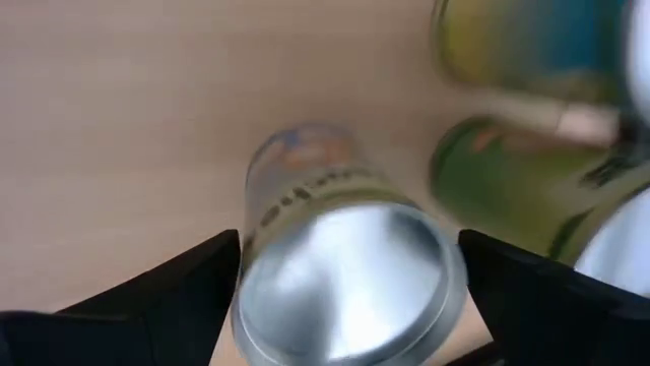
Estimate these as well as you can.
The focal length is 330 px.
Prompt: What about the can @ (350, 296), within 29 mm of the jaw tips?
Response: Yes

